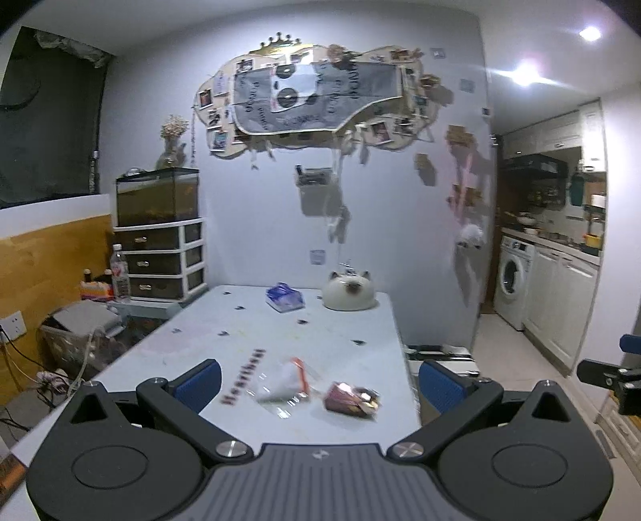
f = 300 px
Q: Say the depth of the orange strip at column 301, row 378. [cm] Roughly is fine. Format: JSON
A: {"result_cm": 54}
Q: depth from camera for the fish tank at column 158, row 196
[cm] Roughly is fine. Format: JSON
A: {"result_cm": 93}
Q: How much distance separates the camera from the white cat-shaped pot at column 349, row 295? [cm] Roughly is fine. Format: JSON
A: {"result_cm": 94}
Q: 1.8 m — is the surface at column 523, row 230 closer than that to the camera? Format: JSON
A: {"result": false}
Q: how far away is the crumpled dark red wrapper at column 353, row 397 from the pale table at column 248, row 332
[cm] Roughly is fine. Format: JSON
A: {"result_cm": 41}
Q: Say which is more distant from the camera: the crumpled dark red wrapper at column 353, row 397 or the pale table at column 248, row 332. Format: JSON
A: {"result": "pale table"}
